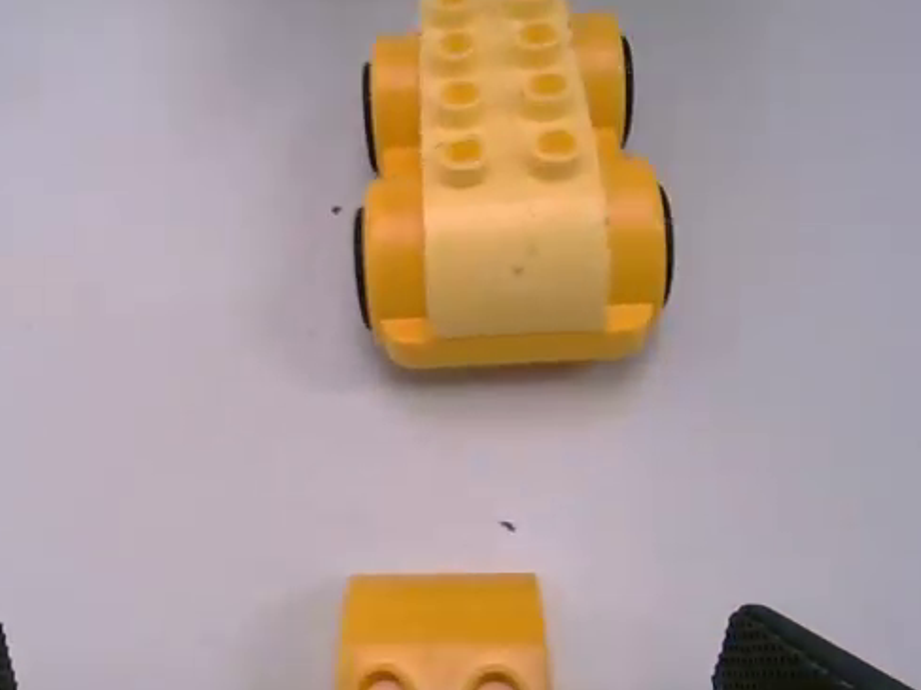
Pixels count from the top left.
Tool tip moves 0.04 metres along its heading. Still short of the car @ 517,263 afterwards?
A: Yes
B: No
A
can u tell if the car @ 517,263 is left or right of gripper
A: left
B: right
B
Estimate the vertical offset, in the gripper frame, from the end-effector axis to the car @ 517,263.
A: down 0.035 metres
B: up 0.035 metres
B
